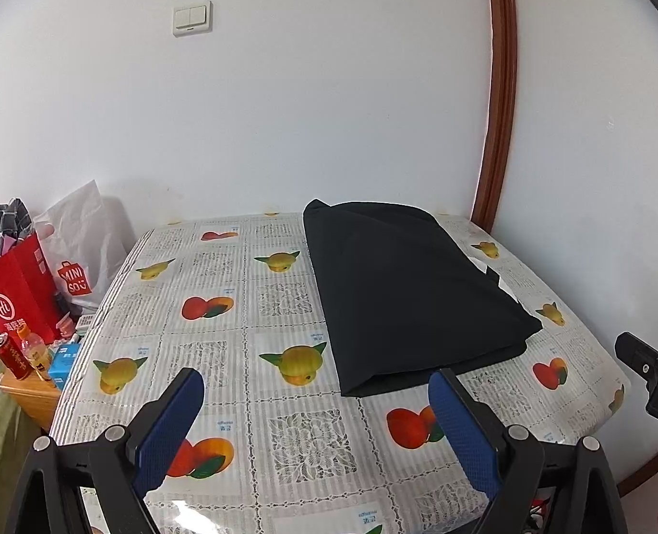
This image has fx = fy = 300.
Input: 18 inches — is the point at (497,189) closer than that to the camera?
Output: no
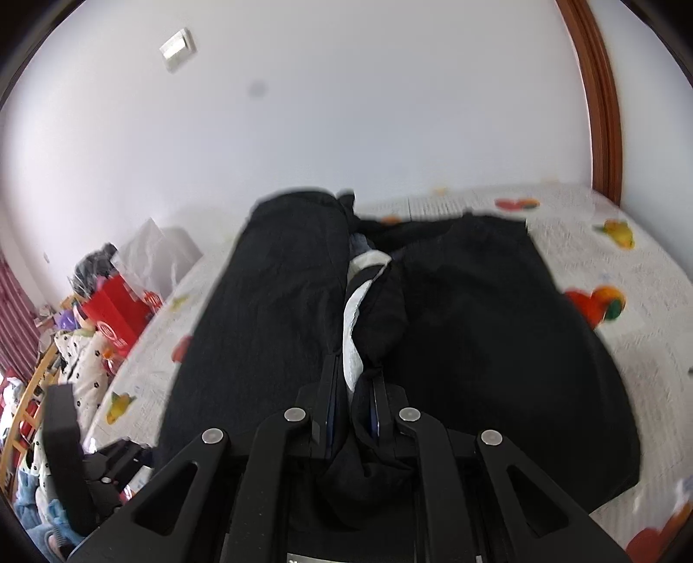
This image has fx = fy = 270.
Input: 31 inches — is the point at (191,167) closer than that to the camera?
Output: yes
